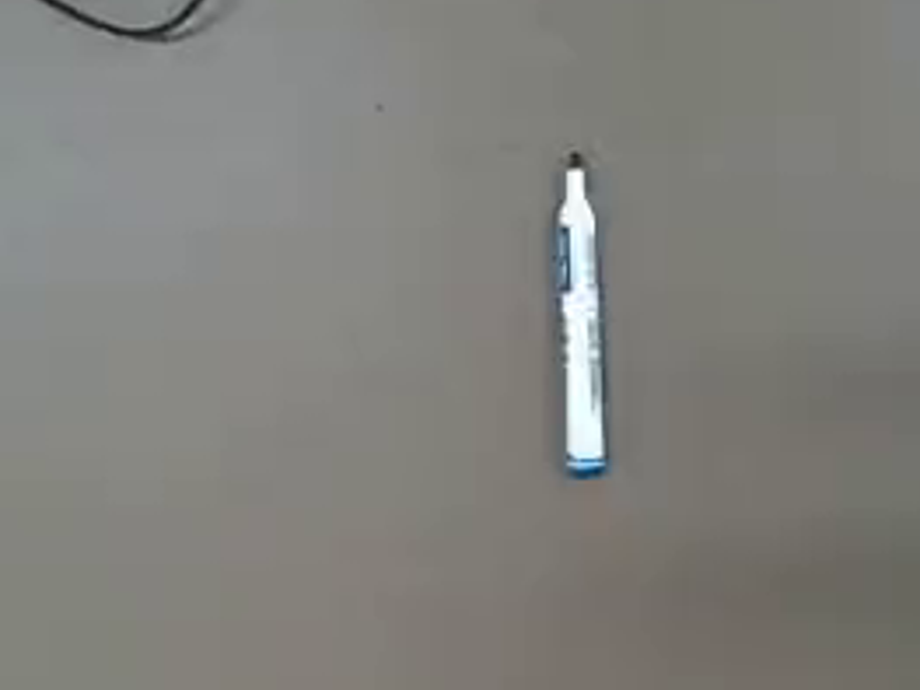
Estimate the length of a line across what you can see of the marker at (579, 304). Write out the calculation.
Physical span ≈ 13.5 cm
Edges: (572, 155), (587, 474)
Span in the image = sqrt((587 - 572)^2 + (474 - 155)^2) = 319 px
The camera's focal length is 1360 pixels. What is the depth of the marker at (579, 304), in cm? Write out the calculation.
Distance = focal length * physical span / span in the image = 1360 * 13.5 / 319 = 57.6 cm
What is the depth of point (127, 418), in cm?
60.3
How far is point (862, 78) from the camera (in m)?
0.56
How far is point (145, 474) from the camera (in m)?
0.61
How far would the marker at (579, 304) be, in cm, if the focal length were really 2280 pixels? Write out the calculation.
Distance = focal length * physical span / span in the image = 2280 * 13.5 / 319 = 96.5 cm
